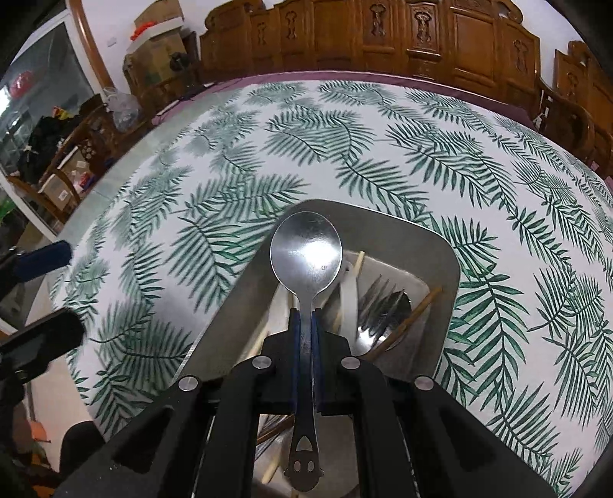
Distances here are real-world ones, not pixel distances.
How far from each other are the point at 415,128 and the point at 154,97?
5.654 feet

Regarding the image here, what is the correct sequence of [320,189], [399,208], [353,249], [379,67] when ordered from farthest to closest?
[379,67] > [320,189] > [399,208] > [353,249]

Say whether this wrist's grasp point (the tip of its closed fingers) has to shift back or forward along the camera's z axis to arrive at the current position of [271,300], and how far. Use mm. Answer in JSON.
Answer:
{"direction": "forward", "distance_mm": 51}

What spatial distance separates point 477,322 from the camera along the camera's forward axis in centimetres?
14.3

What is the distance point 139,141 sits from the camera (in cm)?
55.6

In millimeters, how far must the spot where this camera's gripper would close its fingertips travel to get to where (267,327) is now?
51

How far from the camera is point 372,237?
0.168m

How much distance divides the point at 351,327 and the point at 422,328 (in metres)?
0.058

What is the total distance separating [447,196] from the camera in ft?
0.703

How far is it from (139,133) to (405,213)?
70.59 inches

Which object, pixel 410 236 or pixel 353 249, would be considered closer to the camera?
pixel 410 236

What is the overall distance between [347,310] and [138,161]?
1.972 ft

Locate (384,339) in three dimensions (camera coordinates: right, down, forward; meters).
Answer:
(0.051, 0.052, 0.140)

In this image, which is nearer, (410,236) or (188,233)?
(410,236)

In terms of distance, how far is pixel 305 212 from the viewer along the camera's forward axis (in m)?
0.145

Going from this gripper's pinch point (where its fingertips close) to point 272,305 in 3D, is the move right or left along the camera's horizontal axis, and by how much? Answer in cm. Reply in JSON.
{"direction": "left", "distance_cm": 2.4}

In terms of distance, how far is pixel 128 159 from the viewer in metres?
0.487

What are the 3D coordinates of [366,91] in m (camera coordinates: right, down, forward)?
(0.134, -0.366, 0.410)

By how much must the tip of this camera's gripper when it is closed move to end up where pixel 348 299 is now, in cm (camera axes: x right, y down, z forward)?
(2.7, -1.0, 2.2)

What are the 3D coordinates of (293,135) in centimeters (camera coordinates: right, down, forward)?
(-1.7, -19.0, 32.8)

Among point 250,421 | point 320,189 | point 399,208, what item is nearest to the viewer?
point 250,421

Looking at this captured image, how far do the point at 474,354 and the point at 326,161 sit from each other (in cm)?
25.9

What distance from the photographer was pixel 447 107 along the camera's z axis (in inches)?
13.37

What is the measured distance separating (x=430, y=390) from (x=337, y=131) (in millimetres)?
346

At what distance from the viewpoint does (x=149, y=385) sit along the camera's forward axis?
15.8 centimetres

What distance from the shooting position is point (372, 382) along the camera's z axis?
6.8cm

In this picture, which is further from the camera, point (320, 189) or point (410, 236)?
point (320, 189)
